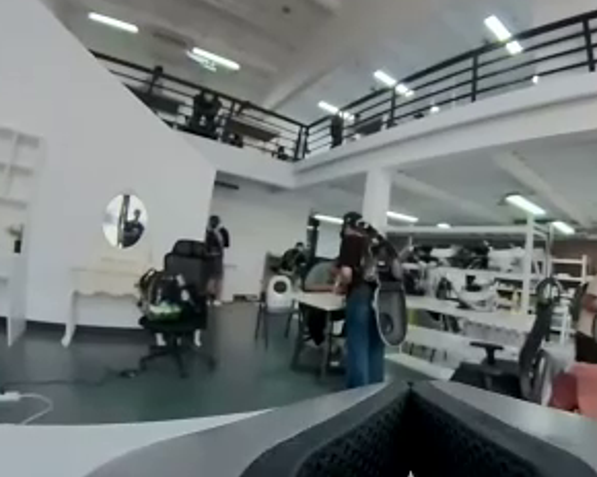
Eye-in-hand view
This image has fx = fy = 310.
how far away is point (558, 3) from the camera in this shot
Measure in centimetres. 194.7 centimetres
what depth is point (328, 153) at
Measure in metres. 4.577 metres
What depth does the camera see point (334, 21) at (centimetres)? 551.3 centimetres
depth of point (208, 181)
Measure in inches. 148.5 inches
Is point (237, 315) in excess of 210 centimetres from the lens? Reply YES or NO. YES
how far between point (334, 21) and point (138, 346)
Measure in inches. 247.1 inches
